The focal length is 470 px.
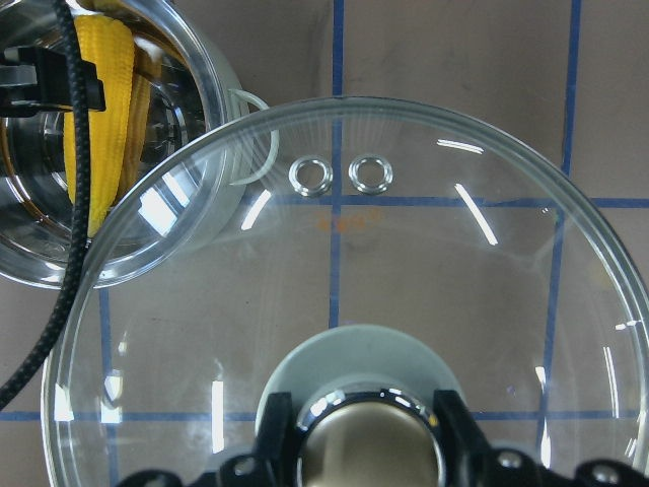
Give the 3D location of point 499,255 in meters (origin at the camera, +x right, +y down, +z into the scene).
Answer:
(0.162, 0.014, 0.450)

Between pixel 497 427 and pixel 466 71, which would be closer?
pixel 466 71

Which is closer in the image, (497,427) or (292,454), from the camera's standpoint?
(292,454)

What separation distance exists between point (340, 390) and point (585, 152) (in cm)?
45.1

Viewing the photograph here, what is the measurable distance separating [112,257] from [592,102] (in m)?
0.47

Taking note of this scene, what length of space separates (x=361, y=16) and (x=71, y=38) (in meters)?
0.30

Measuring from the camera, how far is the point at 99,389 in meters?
0.22

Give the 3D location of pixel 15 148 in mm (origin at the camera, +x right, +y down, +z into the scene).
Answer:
(-283, -82, 418)

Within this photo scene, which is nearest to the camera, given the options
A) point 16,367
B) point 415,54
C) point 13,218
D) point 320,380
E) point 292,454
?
point 292,454

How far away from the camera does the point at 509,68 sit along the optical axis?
18.41 inches

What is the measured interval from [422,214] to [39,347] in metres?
0.32

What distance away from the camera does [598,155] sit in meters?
0.48

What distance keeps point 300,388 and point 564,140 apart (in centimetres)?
43.8

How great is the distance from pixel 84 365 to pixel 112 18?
0.944 ft

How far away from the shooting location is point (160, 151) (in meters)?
0.43

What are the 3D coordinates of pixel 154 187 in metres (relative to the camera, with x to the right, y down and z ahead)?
(-0.079, -0.024, 0.212)

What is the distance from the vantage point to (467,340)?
19.97 inches

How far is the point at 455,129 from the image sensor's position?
21.0cm

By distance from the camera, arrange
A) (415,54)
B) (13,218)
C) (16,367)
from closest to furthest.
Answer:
(13,218)
(415,54)
(16,367)

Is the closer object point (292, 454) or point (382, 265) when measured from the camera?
point (292, 454)

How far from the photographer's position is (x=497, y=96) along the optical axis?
0.47 m

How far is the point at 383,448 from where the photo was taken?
0.13 m

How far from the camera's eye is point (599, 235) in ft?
0.68
